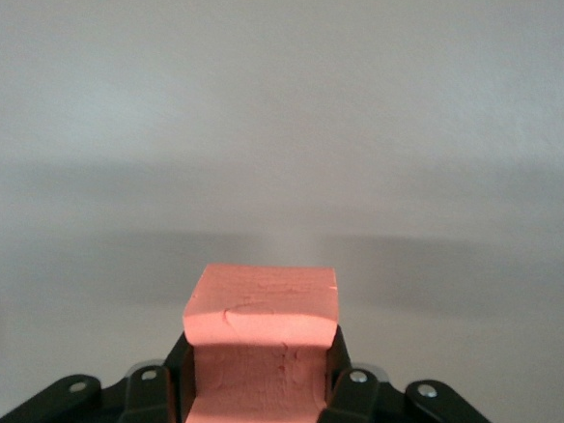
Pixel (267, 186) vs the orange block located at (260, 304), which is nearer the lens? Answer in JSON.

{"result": "orange block located at (260, 304)"}

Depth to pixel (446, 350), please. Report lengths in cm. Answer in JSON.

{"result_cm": 33.0}

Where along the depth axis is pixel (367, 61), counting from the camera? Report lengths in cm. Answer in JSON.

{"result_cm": 29.5}

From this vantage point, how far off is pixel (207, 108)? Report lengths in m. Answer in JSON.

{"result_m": 0.316}

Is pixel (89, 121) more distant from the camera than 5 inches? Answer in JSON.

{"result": true}

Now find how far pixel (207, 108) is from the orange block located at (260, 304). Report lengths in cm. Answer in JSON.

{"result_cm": 21.6}

